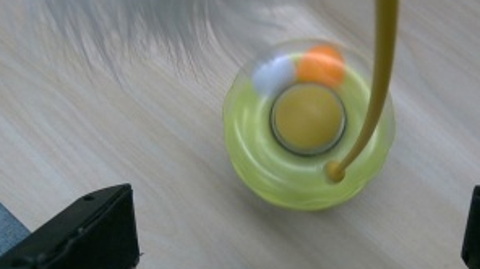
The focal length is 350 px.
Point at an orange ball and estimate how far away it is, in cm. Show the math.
Position in the image: (320, 68)
Opposite edges: (297, 66), (344, 66)
Apparent size = 344 − 297 = 47 px
Actual size ≈ 2.3 cm
Depth = focal length × actual size ÷ apparent size = 350 × 2.3 ÷ 47 = 17.1 cm
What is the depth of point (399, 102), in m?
0.227
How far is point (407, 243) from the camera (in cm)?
21.6
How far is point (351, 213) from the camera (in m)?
0.219
